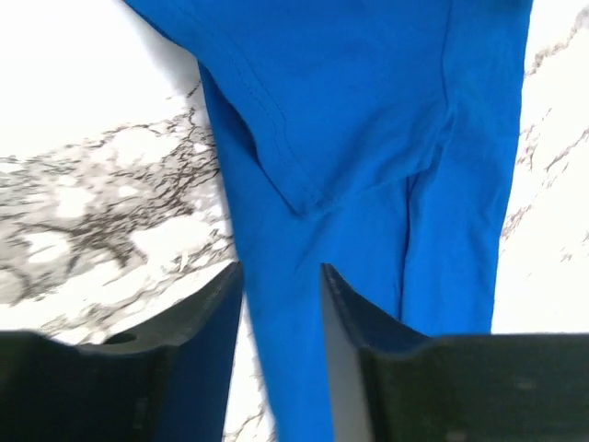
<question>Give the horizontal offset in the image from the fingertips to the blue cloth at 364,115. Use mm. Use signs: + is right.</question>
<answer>47</answer>
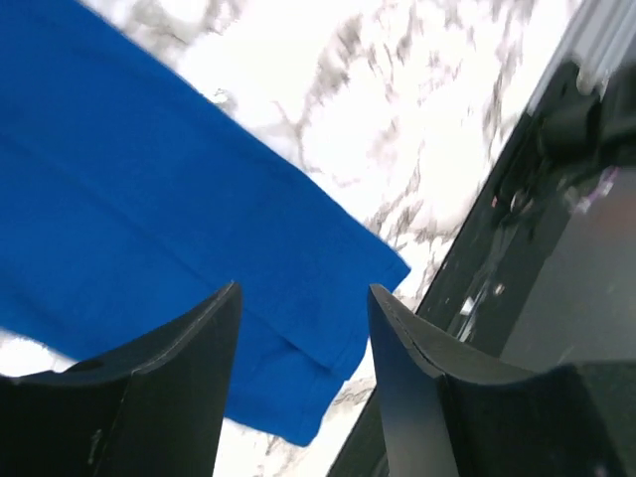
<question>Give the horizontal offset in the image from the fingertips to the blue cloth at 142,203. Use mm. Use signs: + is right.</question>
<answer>-127</answer>
